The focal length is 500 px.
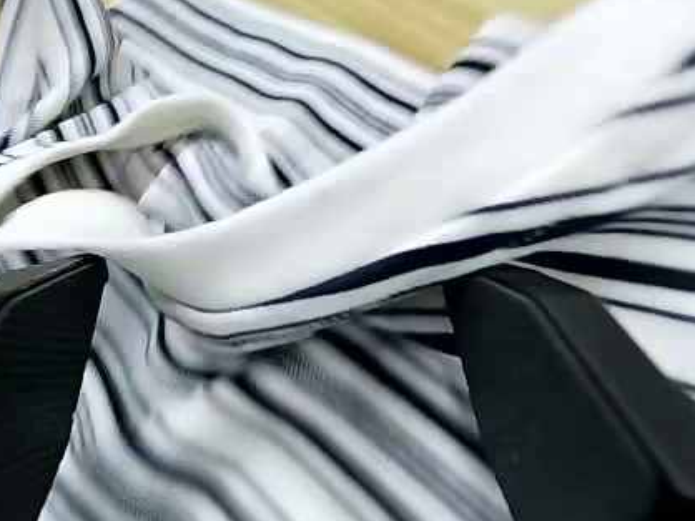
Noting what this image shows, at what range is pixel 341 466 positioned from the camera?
0.314ft

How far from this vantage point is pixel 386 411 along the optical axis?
0.098 m

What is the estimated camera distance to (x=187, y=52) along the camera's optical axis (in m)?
0.174

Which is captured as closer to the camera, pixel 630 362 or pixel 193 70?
pixel 630 362

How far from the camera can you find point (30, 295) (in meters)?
0.066

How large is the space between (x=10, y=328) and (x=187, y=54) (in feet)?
0.462

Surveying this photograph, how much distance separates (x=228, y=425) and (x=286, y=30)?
0.128 m

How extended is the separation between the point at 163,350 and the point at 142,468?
2.5 centimetres

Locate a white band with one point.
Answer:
[300,247]

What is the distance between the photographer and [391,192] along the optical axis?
0.088 m

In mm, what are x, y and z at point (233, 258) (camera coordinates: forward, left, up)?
(90, 21, 0)

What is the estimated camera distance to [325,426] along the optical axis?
3.92 inches

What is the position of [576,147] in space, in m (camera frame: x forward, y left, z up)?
(0.088, -0.037, 0.019)

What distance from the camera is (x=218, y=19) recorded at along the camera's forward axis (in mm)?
179

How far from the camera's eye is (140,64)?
0.171 metres

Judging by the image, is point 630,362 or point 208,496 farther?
point 208,496

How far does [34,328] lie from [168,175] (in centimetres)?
6.2

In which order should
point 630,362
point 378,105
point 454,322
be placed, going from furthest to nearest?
point 378,105 → point 454,322 → point 630,362
